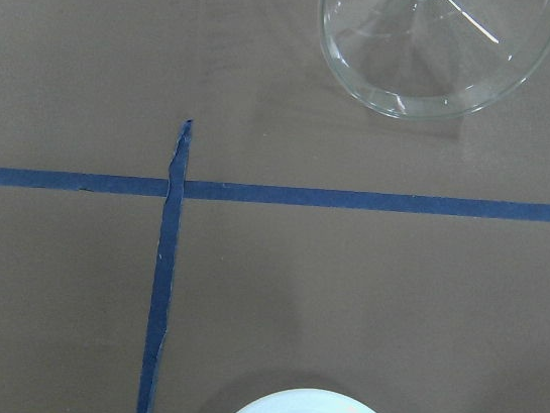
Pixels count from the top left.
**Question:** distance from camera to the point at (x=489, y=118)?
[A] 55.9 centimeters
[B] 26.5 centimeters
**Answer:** [B] 26.5 centimeters

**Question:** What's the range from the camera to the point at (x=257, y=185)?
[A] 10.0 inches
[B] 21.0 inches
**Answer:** [A] 10.0 inches

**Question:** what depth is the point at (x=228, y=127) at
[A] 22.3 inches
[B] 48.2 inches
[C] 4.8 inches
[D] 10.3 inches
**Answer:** [D] 10.3 inches

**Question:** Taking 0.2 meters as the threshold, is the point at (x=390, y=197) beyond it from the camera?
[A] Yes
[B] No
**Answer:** [A] Yes

